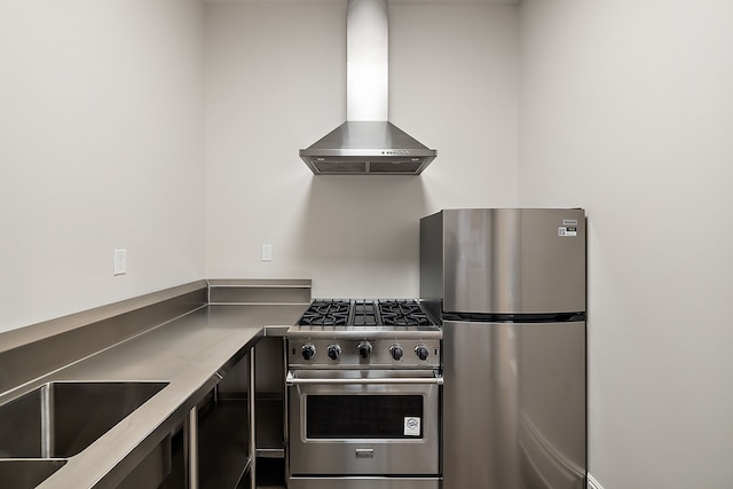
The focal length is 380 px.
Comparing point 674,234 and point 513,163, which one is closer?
point 674,234

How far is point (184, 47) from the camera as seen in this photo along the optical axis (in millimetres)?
2111

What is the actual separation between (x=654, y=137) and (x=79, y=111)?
1984 millimetres

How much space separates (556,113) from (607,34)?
1.50 ft

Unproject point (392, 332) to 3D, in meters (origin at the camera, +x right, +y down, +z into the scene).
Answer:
(0.11, 0.39, 1.68)

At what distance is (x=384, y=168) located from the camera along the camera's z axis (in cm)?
223

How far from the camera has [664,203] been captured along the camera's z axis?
125cm

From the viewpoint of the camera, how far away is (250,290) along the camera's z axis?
2355 mm

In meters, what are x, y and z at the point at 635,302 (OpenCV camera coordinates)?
(0.99, 0.22, 1.39)

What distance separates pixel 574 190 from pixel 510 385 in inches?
37.9

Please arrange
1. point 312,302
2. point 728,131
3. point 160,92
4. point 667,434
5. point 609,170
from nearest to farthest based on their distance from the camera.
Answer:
point 728,131 < point 667,434 < point 609,170 < point 160,92 < point 312,302

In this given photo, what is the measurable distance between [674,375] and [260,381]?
2020mm

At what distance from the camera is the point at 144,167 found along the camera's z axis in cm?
172

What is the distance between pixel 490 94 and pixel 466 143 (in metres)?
0.35

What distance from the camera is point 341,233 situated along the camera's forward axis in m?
2.44

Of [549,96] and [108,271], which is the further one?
[549,96]

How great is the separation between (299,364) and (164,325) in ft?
2.18

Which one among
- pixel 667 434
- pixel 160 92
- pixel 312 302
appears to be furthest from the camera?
pixel 312 302

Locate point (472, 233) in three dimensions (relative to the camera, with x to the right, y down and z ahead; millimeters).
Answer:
(470, -51, 1676)

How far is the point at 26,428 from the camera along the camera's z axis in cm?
99

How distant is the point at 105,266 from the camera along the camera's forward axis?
1457 millimetres

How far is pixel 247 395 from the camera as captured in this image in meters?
1.65

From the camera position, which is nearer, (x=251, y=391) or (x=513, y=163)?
(x=251, y=391)
